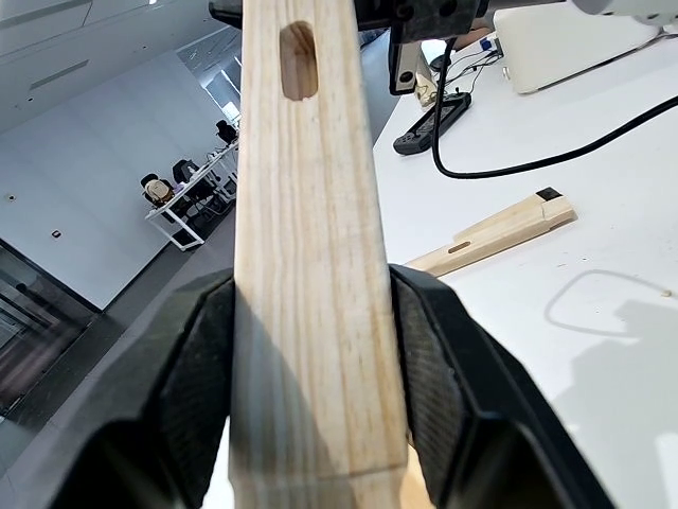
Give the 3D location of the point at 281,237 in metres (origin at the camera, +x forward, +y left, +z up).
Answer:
(0.089, 0.015, 0.008)

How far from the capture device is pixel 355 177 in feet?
0.304

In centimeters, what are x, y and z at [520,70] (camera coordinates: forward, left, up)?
(70.7, -41.3, 42.8)

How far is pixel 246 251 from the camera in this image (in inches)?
3.47

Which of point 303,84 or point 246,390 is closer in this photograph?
point 246,390

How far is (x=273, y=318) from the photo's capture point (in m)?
0.081

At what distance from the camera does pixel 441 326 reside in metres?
0.062

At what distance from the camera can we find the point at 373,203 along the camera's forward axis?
0.295 feet

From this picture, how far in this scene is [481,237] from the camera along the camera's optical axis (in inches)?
17.26

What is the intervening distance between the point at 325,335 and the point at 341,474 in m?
0.030

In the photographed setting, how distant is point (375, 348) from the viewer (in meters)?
0.077

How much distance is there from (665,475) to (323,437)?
28.8 centimetres

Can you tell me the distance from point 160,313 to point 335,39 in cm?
10.0

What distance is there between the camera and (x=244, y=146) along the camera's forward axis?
0.326ft

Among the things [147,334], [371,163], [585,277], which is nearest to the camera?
[147,334]

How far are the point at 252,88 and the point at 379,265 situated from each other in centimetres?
7.2

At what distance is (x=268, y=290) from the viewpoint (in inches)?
3.30

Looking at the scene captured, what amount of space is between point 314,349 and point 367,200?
0.141 ft

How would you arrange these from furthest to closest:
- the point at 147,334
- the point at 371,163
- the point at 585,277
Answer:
1. the point at 585,277
2. the point at 371,163
3. the point at 147,334

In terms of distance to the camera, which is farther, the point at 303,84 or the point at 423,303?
the point at 303,84

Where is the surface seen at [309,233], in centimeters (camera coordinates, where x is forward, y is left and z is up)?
(8.8, 0.7, 0.9)

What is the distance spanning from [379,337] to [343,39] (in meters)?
0.096
